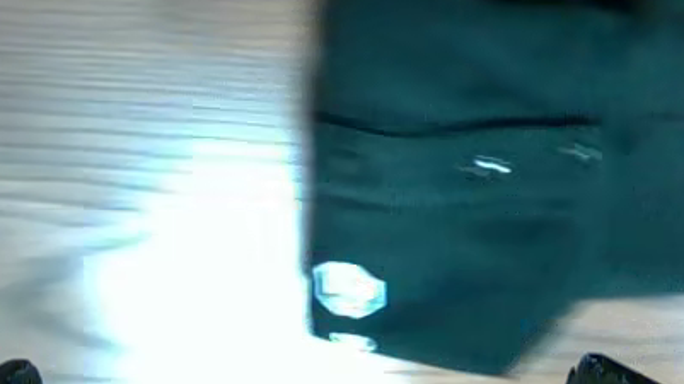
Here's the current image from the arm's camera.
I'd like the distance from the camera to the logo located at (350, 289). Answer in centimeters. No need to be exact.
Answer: 22 cm
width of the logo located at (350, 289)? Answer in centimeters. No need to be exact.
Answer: 3 cm
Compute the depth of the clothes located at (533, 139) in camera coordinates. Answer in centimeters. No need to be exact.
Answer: 20 cm
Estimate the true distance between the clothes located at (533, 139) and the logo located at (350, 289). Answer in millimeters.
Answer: 88 mm
